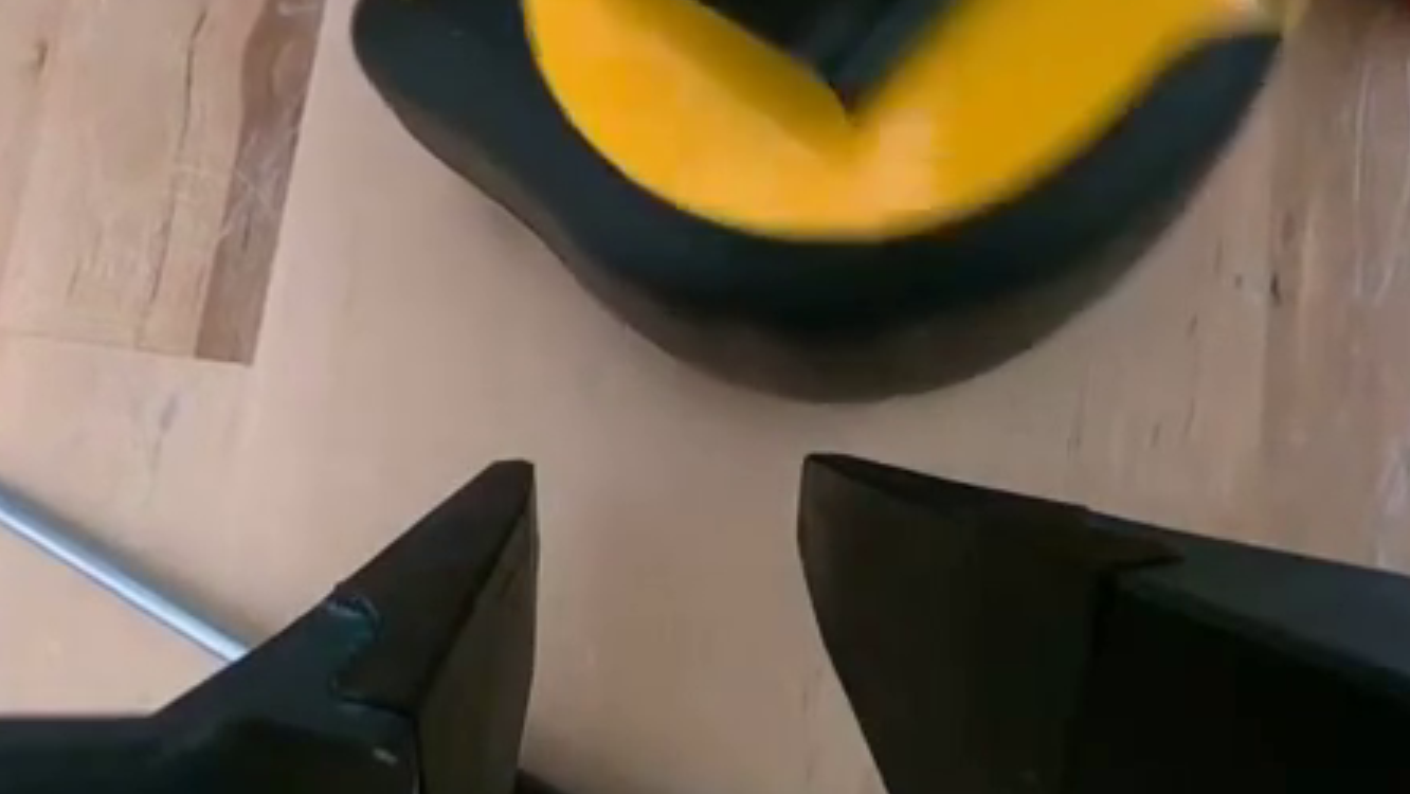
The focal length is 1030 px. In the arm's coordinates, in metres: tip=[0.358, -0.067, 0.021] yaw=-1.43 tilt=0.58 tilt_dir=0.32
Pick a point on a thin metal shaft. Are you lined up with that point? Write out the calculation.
Thin metal shaft: at (80, 560)
Spot straight below the gripper: (685, 524)
Error right in the picture ≈ -0.086 m
Error up in the picture ≈ -0.005 m
Picture right, in the arm's axes = (cos(yaw), sin(yaw)) = (cos(-1.43), sin(-1.43)) = (0.140, -0.990)
Picture up, in the arm's axes = (-sin(yaw), cos(yaw)) = (0.990, 0.140)
Move = error right × picture right + error up × picture up = -0.086 × (0.140, -0.990) + (-0.005) × (0.990, 0.140) = (-0.017, 0.084) m
Goal = tip + move = (0.358, -0.067) + (-0.017, 0.084) = (0.341, 0.017) m
Distance to move = √((-0.017)² + 0.084²) = 0.086 m
Lined up (within 0.02 m)? 0.086 ≥ 0.02, so no
